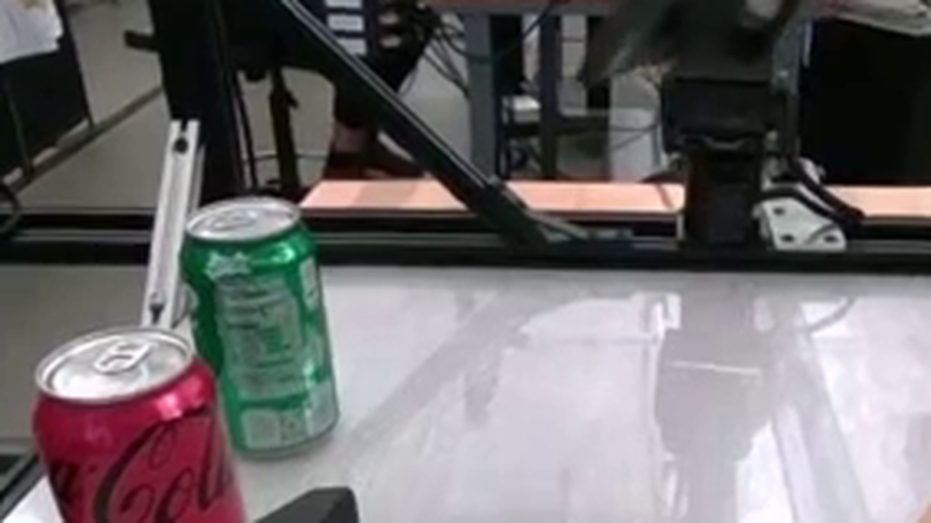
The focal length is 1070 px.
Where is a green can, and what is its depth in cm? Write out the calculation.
Position in the image: (261, 327)
Edges: (236, 203), (286, 451)
Apparent size = sqrt((286 - 236)**2 + (451 - 203)**2) = 253 px
Actual size ~ 13.1 cm
Distance from the camera = focal length * actual size / apparent size = 1070 * 13.1 / 253 = 55.4 cm
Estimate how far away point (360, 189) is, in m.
0.952
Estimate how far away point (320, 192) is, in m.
0.947
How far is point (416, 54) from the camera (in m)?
2.462
